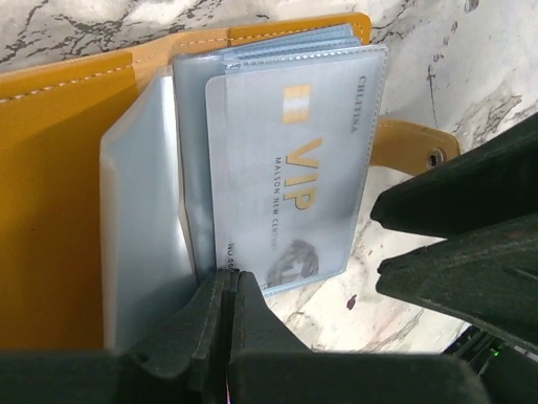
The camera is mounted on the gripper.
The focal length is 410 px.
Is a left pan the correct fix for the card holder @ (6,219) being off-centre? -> yes
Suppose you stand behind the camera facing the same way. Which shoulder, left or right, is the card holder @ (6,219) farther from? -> right
